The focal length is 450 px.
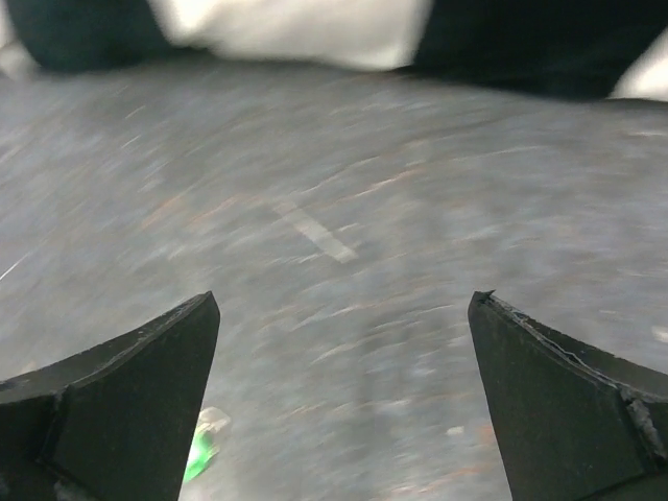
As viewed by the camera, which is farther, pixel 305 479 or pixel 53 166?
pixel 53 166

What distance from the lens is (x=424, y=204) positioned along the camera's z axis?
12.18 inches

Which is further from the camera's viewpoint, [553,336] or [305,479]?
[305,479]

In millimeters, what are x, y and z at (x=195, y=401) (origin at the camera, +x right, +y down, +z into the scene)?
(-39, 42, 128)

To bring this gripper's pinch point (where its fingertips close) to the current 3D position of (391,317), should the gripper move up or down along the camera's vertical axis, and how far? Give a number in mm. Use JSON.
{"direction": "down", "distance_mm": 25}

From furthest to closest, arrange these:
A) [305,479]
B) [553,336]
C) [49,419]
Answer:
[305,479], [553,336], [49,419]

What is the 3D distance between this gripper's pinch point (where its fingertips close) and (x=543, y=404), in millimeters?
72

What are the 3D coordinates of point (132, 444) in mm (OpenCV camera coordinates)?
(-41, 39, 91)

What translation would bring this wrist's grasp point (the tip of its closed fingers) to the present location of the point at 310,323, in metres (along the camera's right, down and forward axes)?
(-0.017, 0.028, 0.134)

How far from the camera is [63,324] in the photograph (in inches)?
11.52

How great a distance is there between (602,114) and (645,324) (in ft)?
0.52

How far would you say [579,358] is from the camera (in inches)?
3.46

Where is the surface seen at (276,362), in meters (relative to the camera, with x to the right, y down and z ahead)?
(-0.035, 0.068, 0.276)

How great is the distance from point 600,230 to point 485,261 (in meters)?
0.08

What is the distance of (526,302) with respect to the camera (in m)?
0.28

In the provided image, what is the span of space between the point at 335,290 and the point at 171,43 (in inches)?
7.63

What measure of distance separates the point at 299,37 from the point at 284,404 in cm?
22.7

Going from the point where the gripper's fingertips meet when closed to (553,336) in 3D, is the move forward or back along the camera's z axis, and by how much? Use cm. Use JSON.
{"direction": "back", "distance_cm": 4.7}

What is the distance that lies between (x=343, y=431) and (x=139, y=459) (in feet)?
0.60

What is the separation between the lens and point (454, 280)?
0.946 feet

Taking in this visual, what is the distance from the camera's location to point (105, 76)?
36.6 centimetres

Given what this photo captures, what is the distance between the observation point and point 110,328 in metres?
0.29

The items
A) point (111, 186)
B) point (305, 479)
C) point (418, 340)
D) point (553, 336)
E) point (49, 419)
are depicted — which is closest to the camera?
point (49, 419)

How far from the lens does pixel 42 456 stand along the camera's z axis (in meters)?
0.07

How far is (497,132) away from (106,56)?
11.36 inches

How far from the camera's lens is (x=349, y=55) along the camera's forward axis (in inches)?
12.22
